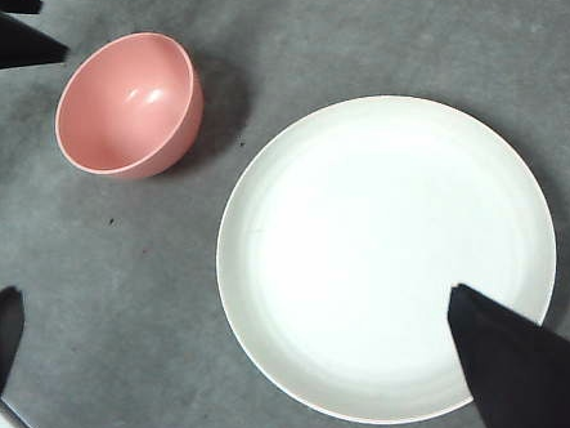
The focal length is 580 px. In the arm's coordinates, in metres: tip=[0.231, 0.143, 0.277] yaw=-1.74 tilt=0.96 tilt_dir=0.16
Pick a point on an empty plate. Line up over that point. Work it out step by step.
Empty plate: at (386, 258)
Going straight down, the gripper lands at: (418, 423)
Offset right in the image ≈ -0.007 m
Offset up in the image ≈ 0.095 m
Image right, in the arm's axes = (cos(yaw), sin(yaw)) = (cos(-1.74), sin(-1.74)) = (-0.168, -0.986)
Image up, in the arm's axes = (-sin(yaw), cos(yaw)) = (0.986, -0.168)
Move = offset right × image right + offset up × image up = -0.007 × (-0.168, -0.986) + 0.095 × (0.986, -0.168) = (0.095, -0.009) m
Goal = tip + move = (0.231, 0.143) + (0.095, -0.009) = (0.326, 0.134) m
Length of the move = √(0.095² + (-0.009)²) = 0.095 m
Already lined up (within 0.02 m)? 0.095 ≥ 0.02, so no
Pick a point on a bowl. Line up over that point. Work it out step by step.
Bowl: at (129, 106)
Going straight down, the gripper lands at: (418, 423)
Offset right in the image ≈ -0.197 m
Offset up in the image ≈ 0.248 m
Image right, in the arm's axes = (cos(yaw), sin(yaw)) = (cos(-1.74), sin(-1.74)) = (-0.168, -0.986)
Image up, in the arm's axes = (-sin(yaw), cos(yaw)) = (0.986, -0.168)
Move = offset right × image right + offset up × image up = -0.197 × (-0.168, -0.986) + 0.248 × (0.986, -0.168) = (0.278, 0.153) m
Goal = tip + move = (0.231, 0.143) + (0.278, 0.153) = (0.509, 0.296) m
Length of the move = √(0.278² + 0.153²) = 0.317 m
Already lined up (within 0.02 m)? 0.317 ≥ 0.02, so no
